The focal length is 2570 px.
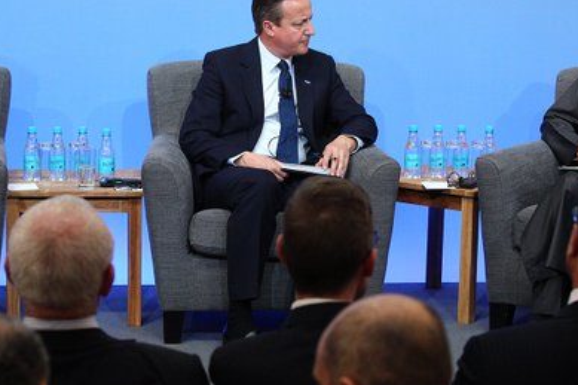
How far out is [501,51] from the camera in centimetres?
1167

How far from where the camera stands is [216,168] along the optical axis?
9.51 meters

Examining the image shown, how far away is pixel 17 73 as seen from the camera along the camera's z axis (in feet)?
36.5

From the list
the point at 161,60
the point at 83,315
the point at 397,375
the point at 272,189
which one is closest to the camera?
the point at 397,375

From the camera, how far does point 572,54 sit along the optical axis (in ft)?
38.5

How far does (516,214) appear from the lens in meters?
9.49

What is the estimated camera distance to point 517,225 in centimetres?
943

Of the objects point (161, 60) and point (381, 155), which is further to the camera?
point (161, 60)

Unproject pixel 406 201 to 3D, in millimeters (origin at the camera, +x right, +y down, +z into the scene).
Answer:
(477, 36, 10468)

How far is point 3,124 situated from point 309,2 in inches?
53.6

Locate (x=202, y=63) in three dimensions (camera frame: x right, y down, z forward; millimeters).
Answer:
(-344, -516, 10260)

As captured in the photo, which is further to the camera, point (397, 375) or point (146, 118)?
point (146, 118)

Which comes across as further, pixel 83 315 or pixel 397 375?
pixel 83 315

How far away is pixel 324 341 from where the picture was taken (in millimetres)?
3492

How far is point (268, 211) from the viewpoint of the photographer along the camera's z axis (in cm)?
903

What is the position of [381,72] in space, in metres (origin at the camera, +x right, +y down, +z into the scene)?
(0.41, -0.54, 11.54)

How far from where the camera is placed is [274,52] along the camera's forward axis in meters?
10.0

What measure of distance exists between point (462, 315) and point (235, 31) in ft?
6.46

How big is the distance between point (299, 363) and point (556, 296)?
4.46 meters

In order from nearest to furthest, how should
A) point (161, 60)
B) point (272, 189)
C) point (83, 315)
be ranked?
1. point (83, 315)
2. point (272, 189)
3. point (161, 60)

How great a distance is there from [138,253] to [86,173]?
2.08ft

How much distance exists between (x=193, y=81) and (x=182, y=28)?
3.13 ft

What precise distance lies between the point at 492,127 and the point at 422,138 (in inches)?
12.7
